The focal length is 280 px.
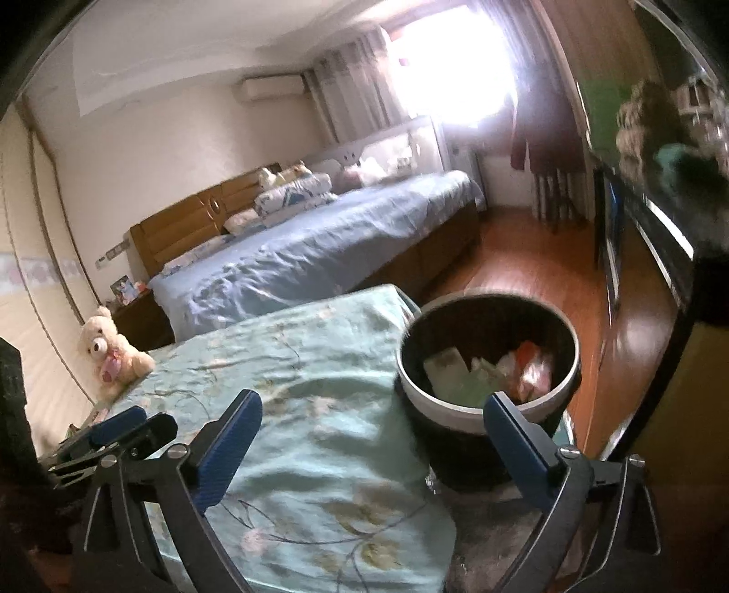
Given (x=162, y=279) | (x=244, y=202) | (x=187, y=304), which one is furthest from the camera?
(x=244, y=202)

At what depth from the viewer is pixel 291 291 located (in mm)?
803

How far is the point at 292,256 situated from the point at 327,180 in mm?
1324

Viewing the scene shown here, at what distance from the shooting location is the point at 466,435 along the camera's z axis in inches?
8.71

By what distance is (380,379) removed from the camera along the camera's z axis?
318mm

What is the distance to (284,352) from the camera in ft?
1.428

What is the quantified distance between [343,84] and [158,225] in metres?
2.474

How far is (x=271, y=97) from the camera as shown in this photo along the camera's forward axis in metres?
2.512

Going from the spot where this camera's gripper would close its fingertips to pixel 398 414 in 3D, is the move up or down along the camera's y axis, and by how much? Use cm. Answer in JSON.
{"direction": "down", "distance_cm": 6.6}

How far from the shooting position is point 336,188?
2.420 meters

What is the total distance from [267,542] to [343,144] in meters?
2.617

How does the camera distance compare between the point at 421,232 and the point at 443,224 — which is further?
the point at 443,224

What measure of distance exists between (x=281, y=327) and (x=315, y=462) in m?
0.311

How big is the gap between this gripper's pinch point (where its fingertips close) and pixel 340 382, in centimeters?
21.1

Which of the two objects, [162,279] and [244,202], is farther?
[244,202]

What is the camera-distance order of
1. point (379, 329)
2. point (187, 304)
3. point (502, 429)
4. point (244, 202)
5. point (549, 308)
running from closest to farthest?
point (502, 429) < point (549, 308) < point (379, 329) < point (187, 304) < point (244, 202)

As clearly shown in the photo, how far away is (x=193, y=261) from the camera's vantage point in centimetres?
193.0

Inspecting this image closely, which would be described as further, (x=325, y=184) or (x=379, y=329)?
(x=325, y=184)

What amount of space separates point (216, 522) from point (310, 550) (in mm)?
111

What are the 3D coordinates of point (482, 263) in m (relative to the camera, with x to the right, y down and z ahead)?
(0.676, -0.298, 1.586)

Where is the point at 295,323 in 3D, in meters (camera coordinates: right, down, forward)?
(-0.138, 0.018, 0.507)

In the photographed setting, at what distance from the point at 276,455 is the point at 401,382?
16.1cm

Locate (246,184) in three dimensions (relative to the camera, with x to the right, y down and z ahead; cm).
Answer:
(-131.1, -136.3, 254.8)

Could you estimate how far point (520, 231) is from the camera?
6.118ft

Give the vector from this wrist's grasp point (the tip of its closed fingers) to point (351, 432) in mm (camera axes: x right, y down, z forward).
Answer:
(-20, 83, 136)

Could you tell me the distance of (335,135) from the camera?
115.47 inches

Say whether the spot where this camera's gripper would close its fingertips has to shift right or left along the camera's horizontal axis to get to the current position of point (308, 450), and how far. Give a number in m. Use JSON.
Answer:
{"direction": "left", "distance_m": 0.064}
